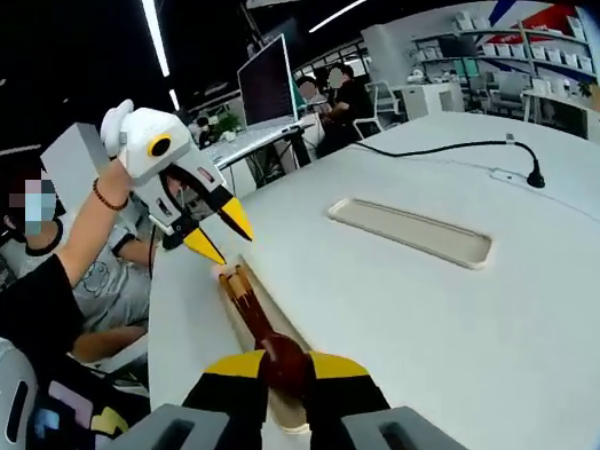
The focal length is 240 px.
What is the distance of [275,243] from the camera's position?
27.6 cm

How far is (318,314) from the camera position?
6.68 inches

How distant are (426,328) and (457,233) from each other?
0.11 metres

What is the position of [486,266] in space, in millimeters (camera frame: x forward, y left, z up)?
(148, -147, -29)

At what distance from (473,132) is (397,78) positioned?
15.159 ft

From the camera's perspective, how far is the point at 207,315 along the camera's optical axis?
203 mm

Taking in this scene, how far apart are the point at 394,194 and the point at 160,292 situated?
321mm

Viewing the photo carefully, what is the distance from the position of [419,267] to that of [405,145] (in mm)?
351

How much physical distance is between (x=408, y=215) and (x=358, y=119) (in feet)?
6.39

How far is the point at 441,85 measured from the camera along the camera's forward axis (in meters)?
2.44

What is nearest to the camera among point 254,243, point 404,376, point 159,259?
point 404,376

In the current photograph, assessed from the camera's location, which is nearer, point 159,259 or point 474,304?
point 474,304

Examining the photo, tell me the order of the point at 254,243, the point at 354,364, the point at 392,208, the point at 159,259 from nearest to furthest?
the point at 354,364 < the point at 392,208 < the point at 254,243 < the point at 159,259

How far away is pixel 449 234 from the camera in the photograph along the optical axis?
0.636 ft

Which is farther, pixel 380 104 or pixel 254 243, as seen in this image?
pixel 380 104

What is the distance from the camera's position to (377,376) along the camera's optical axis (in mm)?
114

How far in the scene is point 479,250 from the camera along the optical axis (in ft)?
0.54

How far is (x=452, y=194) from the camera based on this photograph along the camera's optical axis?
246mm

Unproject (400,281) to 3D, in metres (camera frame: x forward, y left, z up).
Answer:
(0.171, -0.077, -0.042)

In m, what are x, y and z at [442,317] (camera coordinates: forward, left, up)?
(0.130, -0.094, -0.058)

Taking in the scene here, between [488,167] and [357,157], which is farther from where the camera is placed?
[357,157]

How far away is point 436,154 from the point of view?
14.28 inches

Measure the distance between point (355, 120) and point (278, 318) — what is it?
80.68 inches
